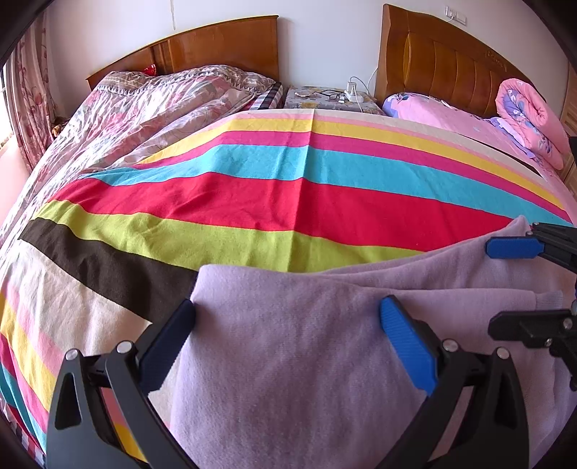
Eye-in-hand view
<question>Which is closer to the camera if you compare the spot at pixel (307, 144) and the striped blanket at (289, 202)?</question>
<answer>the striped blanket at (289, 202)</answer>
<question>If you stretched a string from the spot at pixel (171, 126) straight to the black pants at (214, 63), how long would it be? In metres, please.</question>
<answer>not found</answer>
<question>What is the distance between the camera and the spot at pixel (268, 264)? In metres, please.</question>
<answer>0.146 m</answer>
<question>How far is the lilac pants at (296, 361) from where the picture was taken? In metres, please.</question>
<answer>0.086 m</answer>
